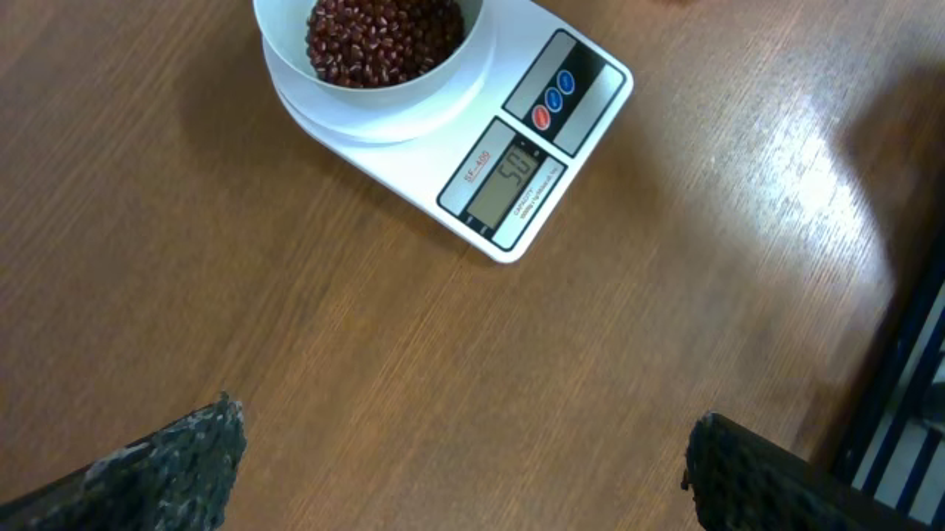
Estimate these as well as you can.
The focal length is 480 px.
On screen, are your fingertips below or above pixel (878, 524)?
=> Above.
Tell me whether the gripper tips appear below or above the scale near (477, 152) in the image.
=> Below.
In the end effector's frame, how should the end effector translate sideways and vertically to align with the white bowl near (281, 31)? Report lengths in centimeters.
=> Left by 10.2 centimeters, then up by 7.3 centimeters.
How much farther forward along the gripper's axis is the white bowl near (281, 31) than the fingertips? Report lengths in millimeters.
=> 213 millimeters.
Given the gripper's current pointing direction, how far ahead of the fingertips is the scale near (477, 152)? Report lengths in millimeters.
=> 226 millimeters.
